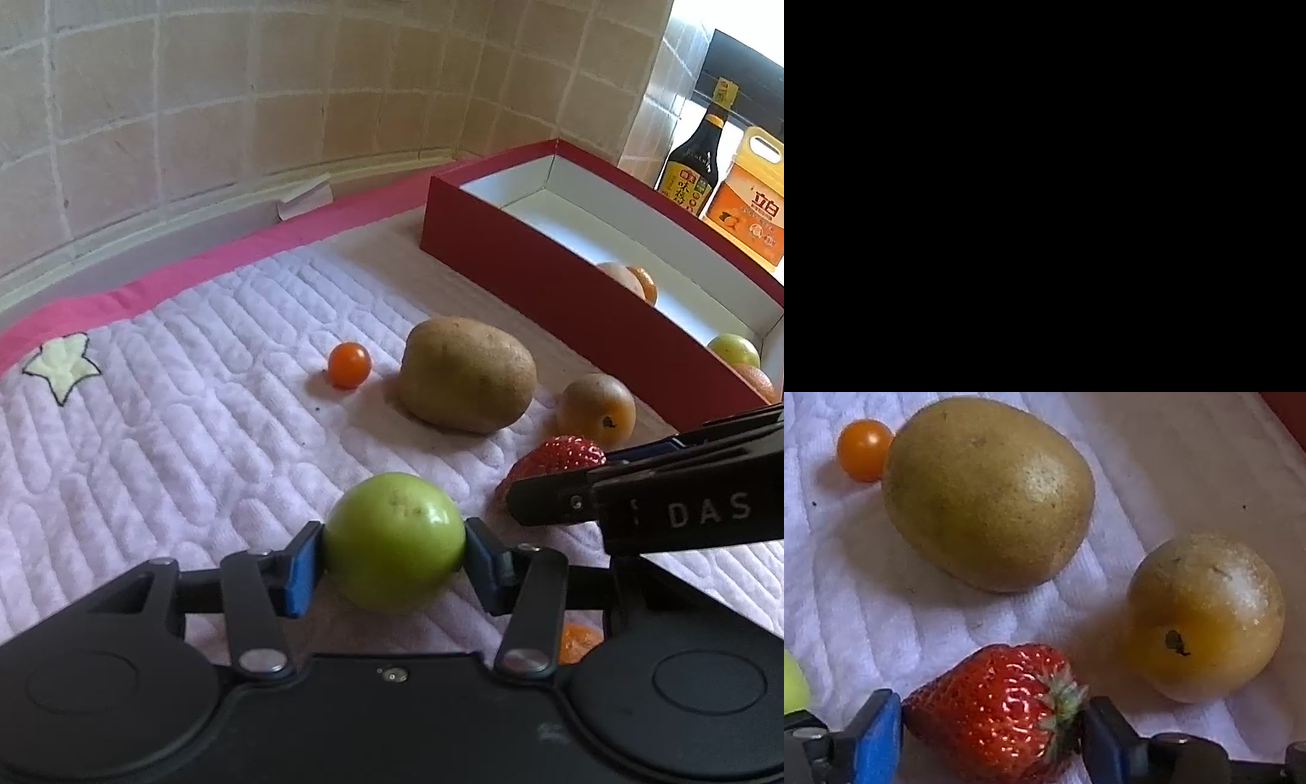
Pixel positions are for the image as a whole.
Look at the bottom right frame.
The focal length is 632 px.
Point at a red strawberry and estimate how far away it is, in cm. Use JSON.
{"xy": [995, 719], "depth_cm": 12.8}
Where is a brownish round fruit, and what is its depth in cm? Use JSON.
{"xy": [1202, 615], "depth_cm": 15.0}
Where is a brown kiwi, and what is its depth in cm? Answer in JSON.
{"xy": [987, 492], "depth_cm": 17.3}
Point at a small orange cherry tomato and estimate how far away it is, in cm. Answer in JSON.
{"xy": [864, 450], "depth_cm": 22.8}
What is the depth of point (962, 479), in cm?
17.6
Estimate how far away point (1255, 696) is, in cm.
16.8
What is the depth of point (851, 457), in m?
0.229
